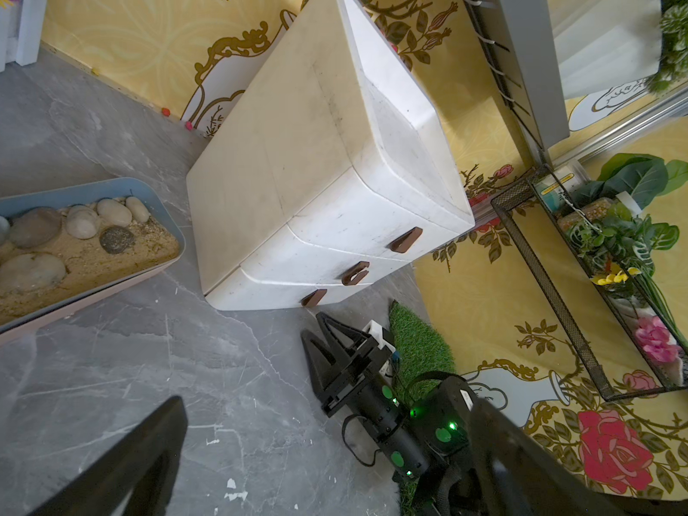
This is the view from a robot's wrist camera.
- Would you say the surface at (615, 486) lies more than 60 inches from where the camera is? (Y/N)
- N.
- How much extra depth does the surface at (545, 162) have over the surface at (84, 223)?
- 18.7 inches.
- Give the 3D distance separating the surface at (111, 379) and the surface at (260, 325).
- 6.5 inches.
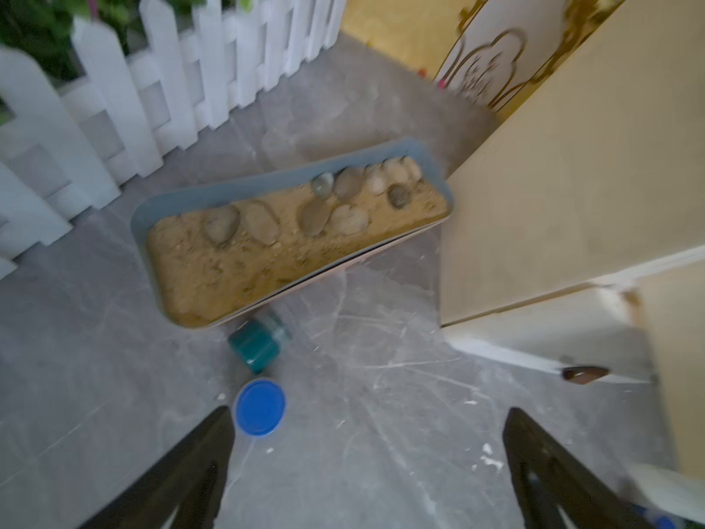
- Would you say the surface at (670, 279) lies more than 10 inches from where the camera is? (Y/N)
- N.
- Give the 3D distance separating the surface at (506, 51) and the surface at (670, 279).
- 15.4 inches.
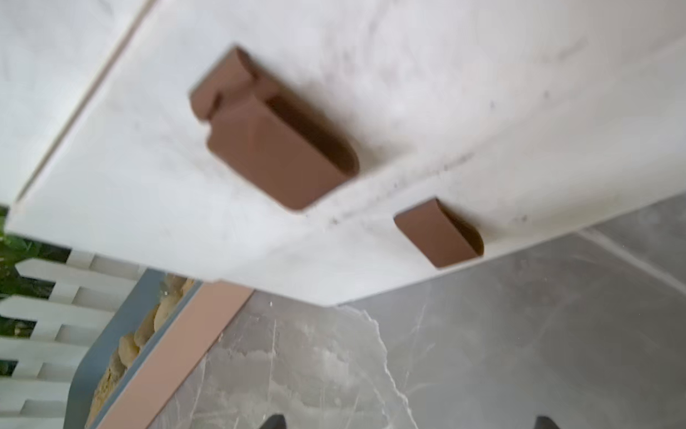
- Would you say the surface at (139, 419) lies more than 8.4 inches from where the camera is? (Y/N)
- Y.
- Give the 3D distance separating the surface at (501, 175) and the surface at (55, 117).
- 4.9 inches.
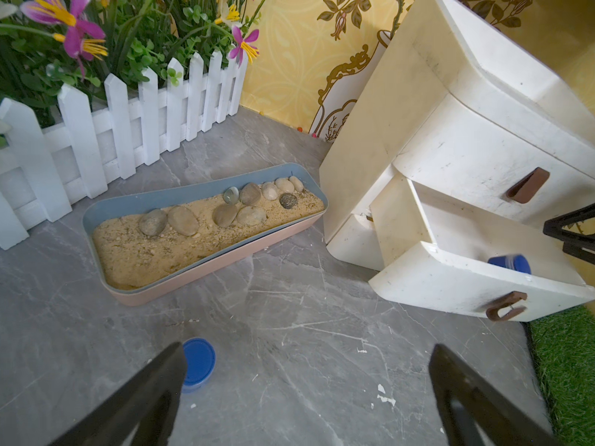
- Would you say the surface at (192, 165) lies more than 18 inches from where the camera is? (Y/N)
- N.
- Give the 3D distance separating the surface at (319, 93) and the surface at (415, 283).
- 16.1 inches.
